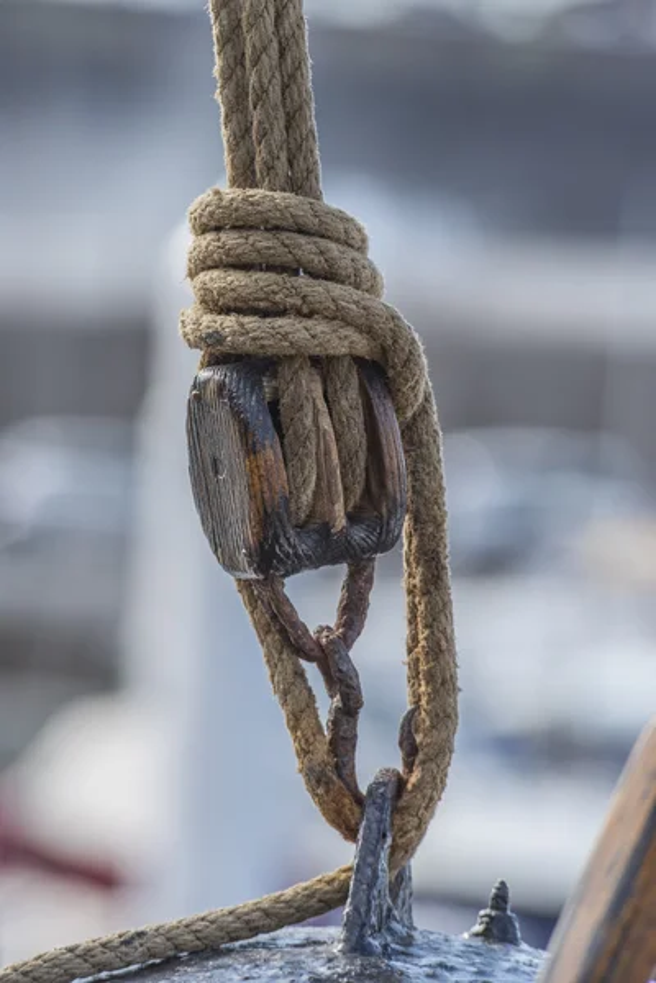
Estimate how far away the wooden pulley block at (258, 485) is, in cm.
217.0
